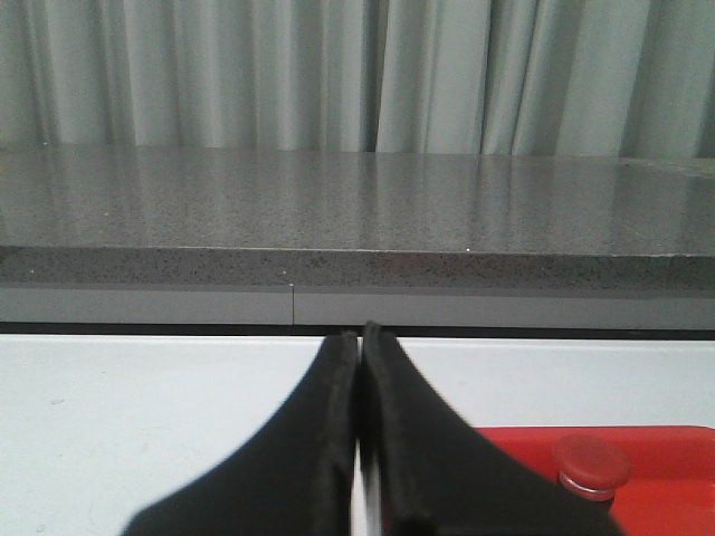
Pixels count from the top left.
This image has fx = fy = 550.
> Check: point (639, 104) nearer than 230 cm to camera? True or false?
true
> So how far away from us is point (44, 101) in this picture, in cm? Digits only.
104.9
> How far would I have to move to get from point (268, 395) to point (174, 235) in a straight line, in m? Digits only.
0.209
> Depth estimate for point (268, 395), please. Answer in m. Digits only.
0.473
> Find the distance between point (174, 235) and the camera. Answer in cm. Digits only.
57.7
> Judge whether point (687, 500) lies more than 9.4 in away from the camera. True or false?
true
